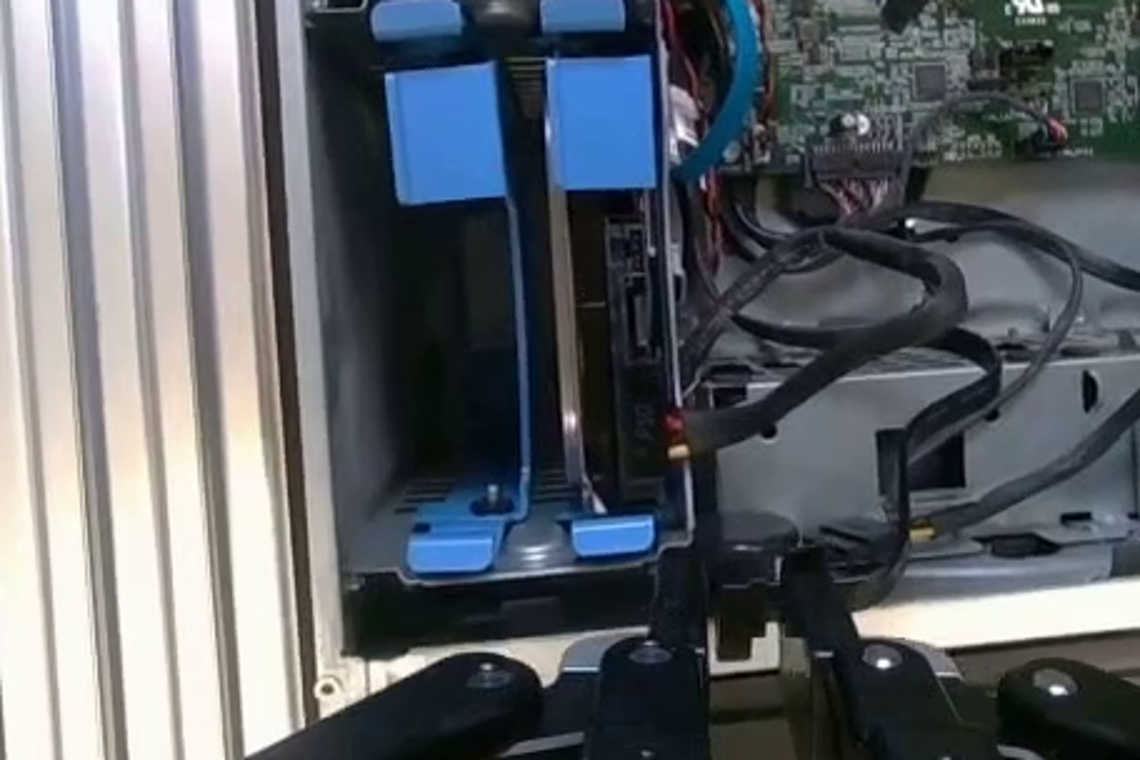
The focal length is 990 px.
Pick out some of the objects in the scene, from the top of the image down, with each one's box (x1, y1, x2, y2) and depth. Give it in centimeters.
black cable: [898, 90, 1058, 198], 33.9 cm
black cable: [722, 185, 840, 275], 34.1 cm
black cable: [908, 220, 1085, 475], 26.2 cm
black cable: [682, 228, 835, 372], 34.1 cm
black cable: [898, 328, 1005, 488], 26.2 cm

